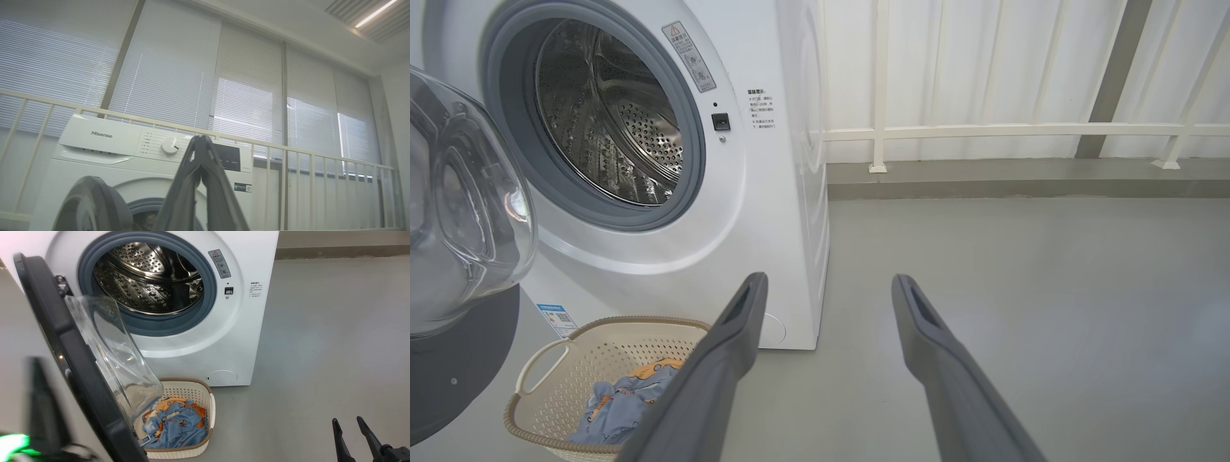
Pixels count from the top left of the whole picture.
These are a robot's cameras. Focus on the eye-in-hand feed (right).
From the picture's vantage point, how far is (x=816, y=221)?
636 millimetres

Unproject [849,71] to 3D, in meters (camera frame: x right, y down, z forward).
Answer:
(0.115, -0.552, 1.116)

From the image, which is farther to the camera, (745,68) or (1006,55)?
(1006,55)

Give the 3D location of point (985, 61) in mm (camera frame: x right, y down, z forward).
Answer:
(582, -575, 1081)

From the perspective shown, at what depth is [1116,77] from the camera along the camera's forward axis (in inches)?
41.89

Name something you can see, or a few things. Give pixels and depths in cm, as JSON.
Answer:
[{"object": "white railing", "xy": [986, 130], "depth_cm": 115.6}, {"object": "basket", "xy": [537, 360], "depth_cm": 48.1}]

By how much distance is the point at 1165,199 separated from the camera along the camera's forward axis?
41.90 inches

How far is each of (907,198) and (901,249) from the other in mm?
354

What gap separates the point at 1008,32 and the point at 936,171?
50.8 cm

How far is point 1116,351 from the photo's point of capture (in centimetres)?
57.6

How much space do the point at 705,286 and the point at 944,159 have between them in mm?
1146

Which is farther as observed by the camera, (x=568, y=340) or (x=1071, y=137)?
(x=1071, y=137)

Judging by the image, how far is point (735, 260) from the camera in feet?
1.663

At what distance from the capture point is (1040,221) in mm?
1005

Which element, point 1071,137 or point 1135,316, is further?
point 1071,137

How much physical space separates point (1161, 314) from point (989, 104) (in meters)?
0.795

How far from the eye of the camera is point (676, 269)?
531mm

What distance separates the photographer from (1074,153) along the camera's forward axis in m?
1.274
